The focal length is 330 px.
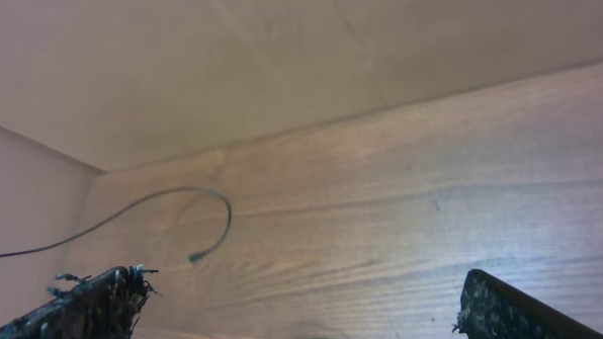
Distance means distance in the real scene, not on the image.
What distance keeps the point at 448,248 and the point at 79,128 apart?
0.763 meters

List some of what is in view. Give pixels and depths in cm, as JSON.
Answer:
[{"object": "plain beige wall", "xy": [185, 45], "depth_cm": 46.9}]

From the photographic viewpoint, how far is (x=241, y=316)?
1.820 ft

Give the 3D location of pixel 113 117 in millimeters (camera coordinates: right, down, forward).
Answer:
(-381, -105, 665)

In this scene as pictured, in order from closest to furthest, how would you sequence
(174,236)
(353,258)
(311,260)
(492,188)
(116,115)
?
(492,188) < (353,258) < (311,260) < (116,115) < (174,236)

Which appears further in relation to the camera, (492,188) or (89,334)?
(492,188)

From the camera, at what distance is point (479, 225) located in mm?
433

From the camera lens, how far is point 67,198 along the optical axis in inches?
35.45

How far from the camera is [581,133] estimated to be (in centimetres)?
41.4

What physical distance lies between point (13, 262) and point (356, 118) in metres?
0.865

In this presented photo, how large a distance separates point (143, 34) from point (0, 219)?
65.1 centimetres

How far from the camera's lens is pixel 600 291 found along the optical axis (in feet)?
1.153

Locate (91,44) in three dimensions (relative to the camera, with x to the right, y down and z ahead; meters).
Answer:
(-0.309, -0.185, 0.479)

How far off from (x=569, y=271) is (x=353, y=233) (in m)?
0.266

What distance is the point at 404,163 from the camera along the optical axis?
517mm

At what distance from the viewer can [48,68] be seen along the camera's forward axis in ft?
1.761

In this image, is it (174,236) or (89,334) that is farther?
(174,236)

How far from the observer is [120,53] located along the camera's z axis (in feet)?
1.615
